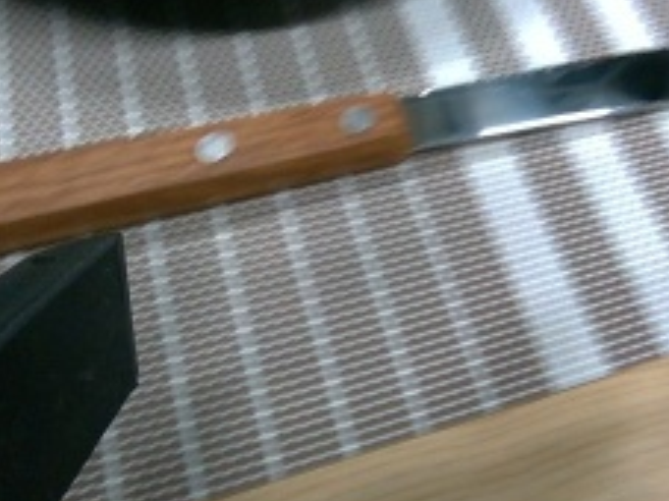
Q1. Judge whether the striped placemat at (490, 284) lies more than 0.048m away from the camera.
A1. Yes

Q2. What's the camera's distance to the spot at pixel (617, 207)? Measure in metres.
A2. 0.126m

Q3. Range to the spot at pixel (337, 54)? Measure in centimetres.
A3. 14.1cm

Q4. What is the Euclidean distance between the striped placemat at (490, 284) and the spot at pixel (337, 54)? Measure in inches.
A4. 2.4in

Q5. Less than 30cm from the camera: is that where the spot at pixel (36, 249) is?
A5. Yes

